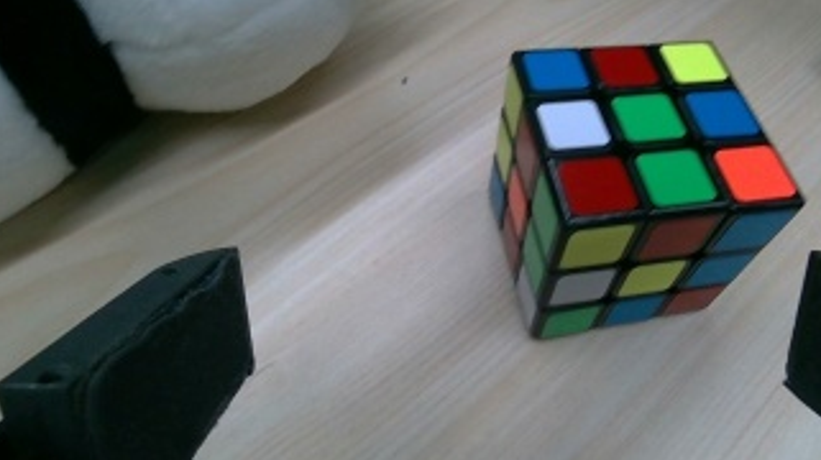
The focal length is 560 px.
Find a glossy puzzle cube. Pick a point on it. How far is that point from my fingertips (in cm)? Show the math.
Where the fingertips would meet: pixel (515, 277), depth ≈ 11.4 cm
Glossy puzzle cube: pixel (645, 195), depth ≈ 11.8 cm
Ahead = object depth - fingertip depth = 11.8 - 11.4 = 0.4 cm
Right of the fingertips ≈ 2.8 cm
Down from the fingertips ≈ -1.7 cm
Distance = √(ahead² + right² + down²) = √(0.4² + 2.8² + (-1.7)²) = 3.3 cm
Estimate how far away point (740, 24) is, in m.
0.248
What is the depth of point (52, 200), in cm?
18.1
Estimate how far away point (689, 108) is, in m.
0.133
